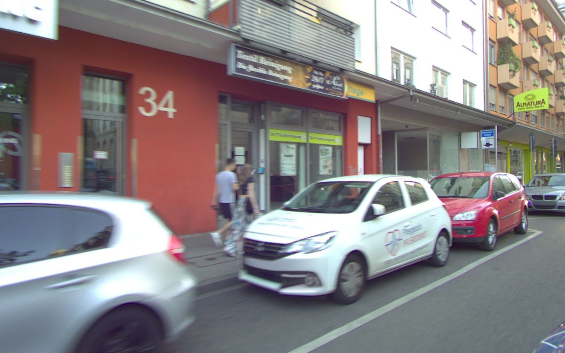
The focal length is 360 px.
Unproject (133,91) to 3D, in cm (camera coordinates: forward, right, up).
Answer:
(695, -295, 162)

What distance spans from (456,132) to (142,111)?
667 inches

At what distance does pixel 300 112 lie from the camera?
10862mm

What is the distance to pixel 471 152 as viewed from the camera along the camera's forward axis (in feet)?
73.1

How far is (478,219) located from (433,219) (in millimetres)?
2102

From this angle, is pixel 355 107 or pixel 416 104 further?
pixel 416 104

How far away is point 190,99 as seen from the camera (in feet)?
25.7

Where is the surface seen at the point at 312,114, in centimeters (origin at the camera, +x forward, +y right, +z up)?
(1098, 90, 182)

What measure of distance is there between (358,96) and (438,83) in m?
6.94

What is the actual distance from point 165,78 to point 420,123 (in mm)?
12019

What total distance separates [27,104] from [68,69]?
0.94 meters

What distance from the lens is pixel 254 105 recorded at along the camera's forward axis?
980 cm

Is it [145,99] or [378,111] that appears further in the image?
[378,111]

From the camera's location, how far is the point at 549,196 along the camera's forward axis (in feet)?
40.7

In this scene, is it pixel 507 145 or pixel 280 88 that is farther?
pixel 507 145

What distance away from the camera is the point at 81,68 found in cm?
631

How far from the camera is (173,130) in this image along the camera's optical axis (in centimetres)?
757

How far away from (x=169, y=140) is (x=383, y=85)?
7.32 meters

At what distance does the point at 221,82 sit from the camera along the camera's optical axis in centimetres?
842

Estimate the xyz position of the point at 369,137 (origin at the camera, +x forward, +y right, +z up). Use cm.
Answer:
(1302, 308, 134)

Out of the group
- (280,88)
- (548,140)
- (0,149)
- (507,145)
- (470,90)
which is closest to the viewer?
(0,149)

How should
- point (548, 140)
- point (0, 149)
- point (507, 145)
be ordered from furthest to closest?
1. point (548, 140)
2. point (507, 145)
3. point (0, 149)

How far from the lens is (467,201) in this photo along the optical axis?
24.9ft
